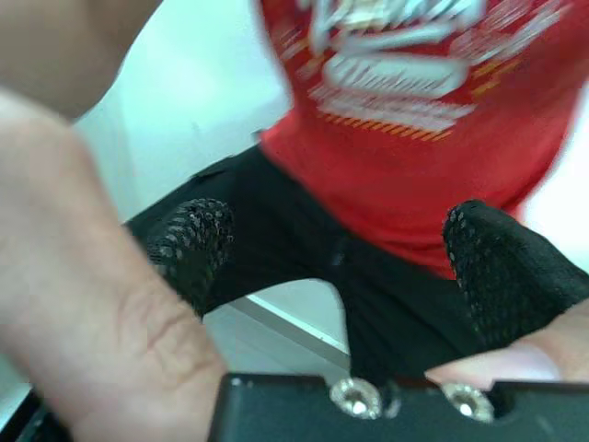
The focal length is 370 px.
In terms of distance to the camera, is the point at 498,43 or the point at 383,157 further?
the point at 383,157

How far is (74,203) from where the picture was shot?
0.222 feet

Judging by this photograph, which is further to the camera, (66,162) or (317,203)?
(317,203)

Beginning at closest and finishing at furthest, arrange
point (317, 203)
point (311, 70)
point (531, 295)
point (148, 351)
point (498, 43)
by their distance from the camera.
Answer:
1. point (148, 351)
2. point (531, 295)
3. point (498, 43)
4. point (311, 70)
5. point (317, 203)

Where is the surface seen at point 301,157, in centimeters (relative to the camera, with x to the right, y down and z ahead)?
(0.7, -6.6, 40.9)

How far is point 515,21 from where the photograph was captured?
0.645ft

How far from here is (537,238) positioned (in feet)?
0.266

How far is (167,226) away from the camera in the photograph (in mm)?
84

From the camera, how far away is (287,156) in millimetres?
429

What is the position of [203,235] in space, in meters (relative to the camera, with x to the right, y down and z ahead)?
(-0.022, 0.004, 0.091)

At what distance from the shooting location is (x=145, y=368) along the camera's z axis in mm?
51

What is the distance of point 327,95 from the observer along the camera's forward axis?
30.3 cm

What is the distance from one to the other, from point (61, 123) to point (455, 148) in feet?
0.893

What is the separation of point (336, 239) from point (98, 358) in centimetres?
38.9

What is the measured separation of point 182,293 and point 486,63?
22.6 centimetres

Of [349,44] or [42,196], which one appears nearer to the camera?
[42,196]

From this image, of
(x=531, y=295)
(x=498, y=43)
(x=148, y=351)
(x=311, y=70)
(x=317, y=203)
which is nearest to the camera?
(x=148, y=351)

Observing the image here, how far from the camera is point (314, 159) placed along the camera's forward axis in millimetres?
392

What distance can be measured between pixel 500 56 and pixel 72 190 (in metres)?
0.235

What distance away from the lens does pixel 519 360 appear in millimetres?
63

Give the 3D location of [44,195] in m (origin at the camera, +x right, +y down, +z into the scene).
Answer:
(-0.045, -0.004, 0.067)
